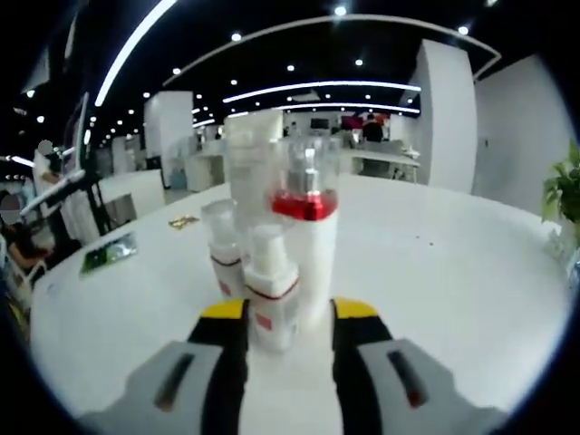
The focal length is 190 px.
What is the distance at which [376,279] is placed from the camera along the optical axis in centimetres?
21.5

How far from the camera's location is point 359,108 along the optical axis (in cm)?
476.4

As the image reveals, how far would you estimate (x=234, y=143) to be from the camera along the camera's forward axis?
0.13 metres

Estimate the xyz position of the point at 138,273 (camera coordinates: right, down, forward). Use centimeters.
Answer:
(-24.2, 9.1, 22.1)

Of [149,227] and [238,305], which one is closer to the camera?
[238,305]

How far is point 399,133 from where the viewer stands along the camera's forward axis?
15.069ft

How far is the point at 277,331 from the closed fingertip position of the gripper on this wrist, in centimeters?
3.4

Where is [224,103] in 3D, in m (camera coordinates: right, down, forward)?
(-2.047, -3.505, 4.912)

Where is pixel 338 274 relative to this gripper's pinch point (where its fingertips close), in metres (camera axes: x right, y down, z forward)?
(0.051, 0.020, 0.105)

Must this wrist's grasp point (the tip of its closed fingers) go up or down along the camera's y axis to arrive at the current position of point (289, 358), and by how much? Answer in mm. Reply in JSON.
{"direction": "down", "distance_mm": 66}

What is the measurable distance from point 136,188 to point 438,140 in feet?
10.92

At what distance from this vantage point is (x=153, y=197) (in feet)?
5.16

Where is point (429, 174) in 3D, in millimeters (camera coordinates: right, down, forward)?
(1721, -517, 1849)

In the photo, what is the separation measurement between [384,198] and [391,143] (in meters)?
3.06

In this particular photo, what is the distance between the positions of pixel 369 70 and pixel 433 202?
4189 mm

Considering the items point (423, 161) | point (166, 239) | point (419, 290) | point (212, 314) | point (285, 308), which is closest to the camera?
point (212, 314)

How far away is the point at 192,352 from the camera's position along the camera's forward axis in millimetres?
47

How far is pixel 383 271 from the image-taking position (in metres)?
0.23

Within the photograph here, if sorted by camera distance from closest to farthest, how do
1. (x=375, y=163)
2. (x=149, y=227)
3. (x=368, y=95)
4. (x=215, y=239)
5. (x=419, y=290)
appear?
(x=215, y=239), (x=419, y=290), (x=149, y=227), (x=375, y=163), (x=368, y=95)

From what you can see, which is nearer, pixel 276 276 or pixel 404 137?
pixel 276 276

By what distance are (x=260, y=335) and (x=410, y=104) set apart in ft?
21.10

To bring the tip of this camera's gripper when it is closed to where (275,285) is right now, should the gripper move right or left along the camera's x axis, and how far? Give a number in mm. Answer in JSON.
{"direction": "left", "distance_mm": 19}

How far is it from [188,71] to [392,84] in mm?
4631

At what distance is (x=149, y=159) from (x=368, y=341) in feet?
17.14

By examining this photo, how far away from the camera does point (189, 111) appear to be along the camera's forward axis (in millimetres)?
3723

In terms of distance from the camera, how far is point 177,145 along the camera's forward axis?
344.4 cm
